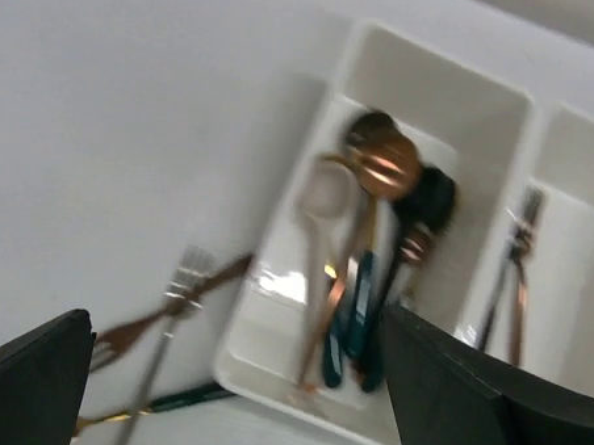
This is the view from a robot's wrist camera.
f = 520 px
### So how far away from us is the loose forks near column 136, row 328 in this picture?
38.4 cm.

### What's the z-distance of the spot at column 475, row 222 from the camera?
38.5 cm.

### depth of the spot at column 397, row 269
42.3 cm.

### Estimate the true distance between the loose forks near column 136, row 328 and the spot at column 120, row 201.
10.1 cm.

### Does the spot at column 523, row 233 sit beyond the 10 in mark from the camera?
Yes.

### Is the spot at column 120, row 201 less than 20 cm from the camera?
No.

